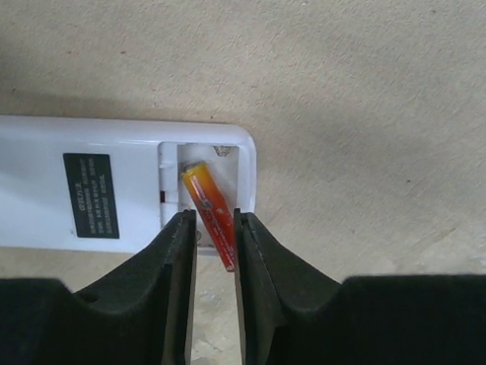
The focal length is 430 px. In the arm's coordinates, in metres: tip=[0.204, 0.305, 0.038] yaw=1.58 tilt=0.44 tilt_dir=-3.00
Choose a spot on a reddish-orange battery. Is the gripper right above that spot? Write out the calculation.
Reddish-orange battery: at (211, 204)
Spot straight below the gripper: (217, 199)
Error right in the picture ≈ -0.002 m
Error up in the picture ≈ -0.002 m
Picture right, in the arm's axes = (cos(yaw), sin(yaw)) = (cos(1.58), sin(1.58)) = (-0.009, 1.000)
Picture up, in the arm's axes = (-sin(yaw), cos(yaw)) = (-1.000, -0.009)
Move = error right · picture right + error up · picture up = -0.002 · (-0.009, 1.000) + (-0.002) · (-1.000, -0.009) = (0.002, -0.002) m
New position = tip + move = (0.204, 0.305) + (0.002, -0.002) = (0.206, 0.303) m
Distance to move = √(0.002² + (-0.002)²) = 0.003 m
Lined up (within 0.02 m)? 0.003 < 0.02, so yes
